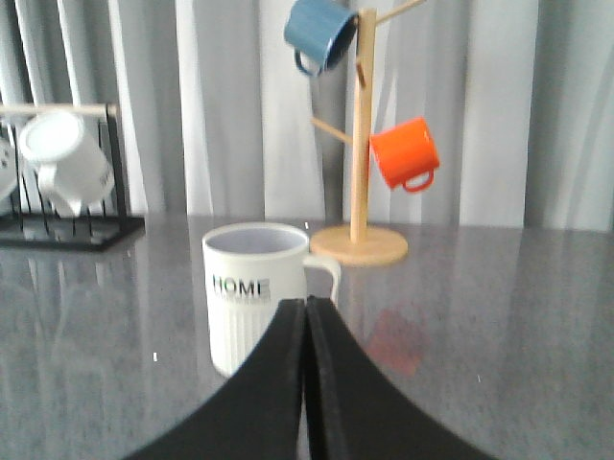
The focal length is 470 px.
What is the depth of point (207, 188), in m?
0.794
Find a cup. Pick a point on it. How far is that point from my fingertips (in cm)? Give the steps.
Where the fingertips would meet: pixel (315, 348), depth ≈ 11.7 cm
Cup: pixel (404, 149), depth ≈ 57.0 cm
Ahead = object depth - fingertip depth = 57.0 - 11.7 = 45.3 cm
Right of the fingertips ≈ 11.8 cm
Down from the fingertips ≈ -11.6 cm
Total distance = sqrt(ahead^2 + right^2 + down^2) = sqrt(45.3^2 + 11.8^2 + (-11.6)^2) = 48.2 cm
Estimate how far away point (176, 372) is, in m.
0.367
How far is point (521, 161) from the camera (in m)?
0.695
